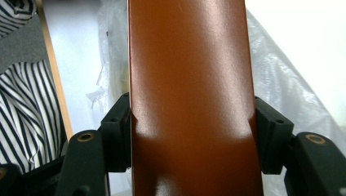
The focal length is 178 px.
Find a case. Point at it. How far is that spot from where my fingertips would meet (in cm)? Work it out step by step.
Where the fingertips would meet: pixel (186, 108), depth: about 11.2 cm
Case: pixel (189, 73), depth: about 8.3 cm
Ahead = object depth - fingertip depth = 8.3 - 11.2 = -2.9 cm
Right of the fingertips: about -0.1 cm
Down from the fingertips: about -1.8 cm
Distance = sqrt(ahead^2 + right^2 + down^2) = sqrt((-2.9)^2 + (-0.1)^2 + (-1.8)^2) = 3.4 cm
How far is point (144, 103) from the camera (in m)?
0.083
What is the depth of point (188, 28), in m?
0.086
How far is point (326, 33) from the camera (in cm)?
22.4
